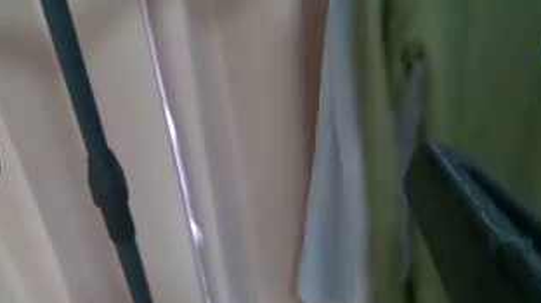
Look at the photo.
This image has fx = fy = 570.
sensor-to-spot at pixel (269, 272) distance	104.5 centimetres
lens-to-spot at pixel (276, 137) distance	88.4 centimetres
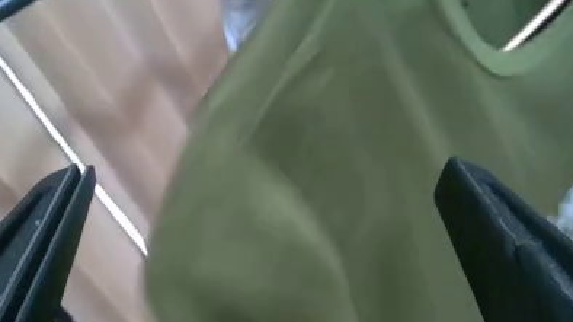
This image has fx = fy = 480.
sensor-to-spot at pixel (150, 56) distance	77.0 centimetres
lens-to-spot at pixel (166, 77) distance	79.9 centimetres
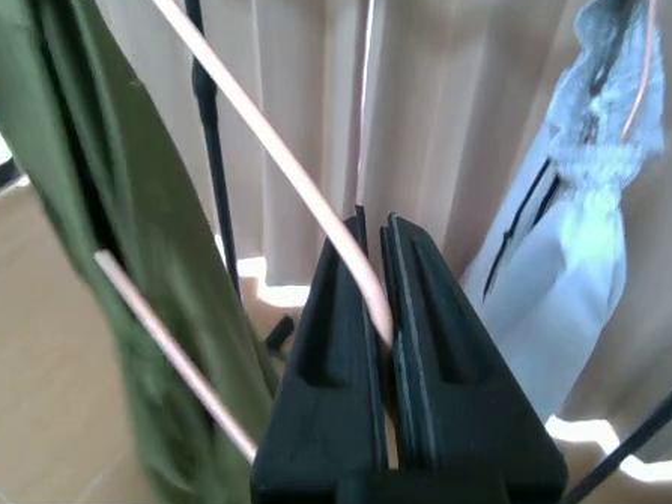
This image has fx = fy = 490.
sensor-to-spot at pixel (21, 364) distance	123.6 centimetres
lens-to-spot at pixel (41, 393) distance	118.8 centimetres
